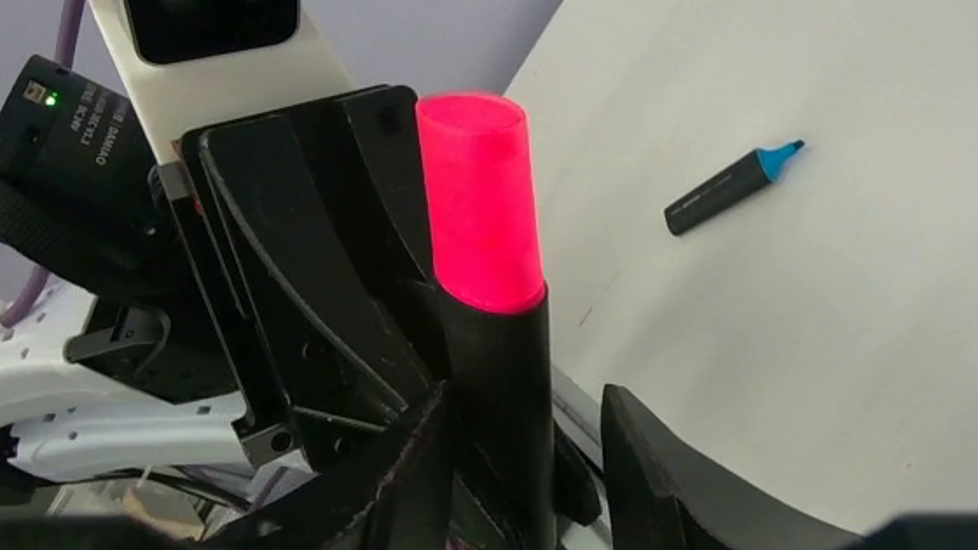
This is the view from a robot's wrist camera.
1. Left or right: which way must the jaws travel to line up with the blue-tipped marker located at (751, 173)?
right
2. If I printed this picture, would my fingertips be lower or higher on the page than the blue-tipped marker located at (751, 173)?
Lower.
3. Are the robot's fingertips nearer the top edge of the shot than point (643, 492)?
Yes.
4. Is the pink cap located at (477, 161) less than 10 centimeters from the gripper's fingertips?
Yes.
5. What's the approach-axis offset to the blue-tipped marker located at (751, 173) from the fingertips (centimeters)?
26.0
